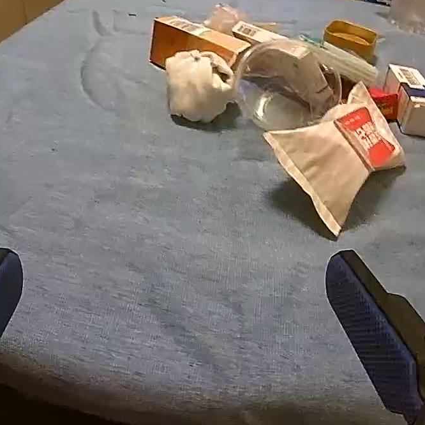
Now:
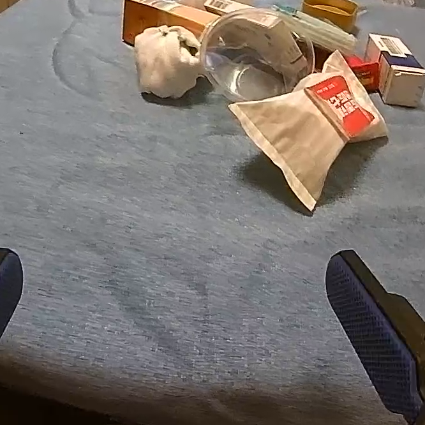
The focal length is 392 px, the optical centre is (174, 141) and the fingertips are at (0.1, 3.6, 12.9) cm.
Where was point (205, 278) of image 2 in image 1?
[240, 298]
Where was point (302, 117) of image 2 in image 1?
[332, 148]
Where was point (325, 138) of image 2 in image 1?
[352, 167]
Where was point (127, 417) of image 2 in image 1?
out of view
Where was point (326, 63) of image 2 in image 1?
[351, 94]
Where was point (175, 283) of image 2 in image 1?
[212, 302]
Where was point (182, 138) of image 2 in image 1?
[213, 162]
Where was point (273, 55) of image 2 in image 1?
[300, 83]
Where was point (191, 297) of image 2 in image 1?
[228, 315]
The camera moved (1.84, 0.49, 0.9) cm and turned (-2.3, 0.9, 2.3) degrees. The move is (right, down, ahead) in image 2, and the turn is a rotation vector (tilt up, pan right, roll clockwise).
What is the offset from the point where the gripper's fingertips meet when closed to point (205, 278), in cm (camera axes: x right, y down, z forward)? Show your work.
In image 1: (240, 298)
Lens distortion: too large to triangulate
Depth by eye ≈ 18.0 cm
Right of the camera ≈ 1.5 cm
Down from the camera ≈ 6.6 cm
From the fingertips = (right, down, depth) − fingertips = (1.5, 6.6, 18.0) − (0.1, 3.6, 12.9) = (1.4, 3.0, 5.1) cm
Would closing now pinch that exact spot? no
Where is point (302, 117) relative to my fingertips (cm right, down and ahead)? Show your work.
In image 1: (332, 148)
Lens distortion: too large to triangulate
Depth by eye ≈ 21.6 cm
Right of the camera ≈ 7.4 cm
Down from the camera ≈ -1.3 cm
From the fingertips = (right, down, depth) − fingertips = (7.4, -1.3, 21.6) − (0.1, 3.6, 12.9) = (7.3, -4.9, 8.7) cm
Would closing now pinch that exact spot? no
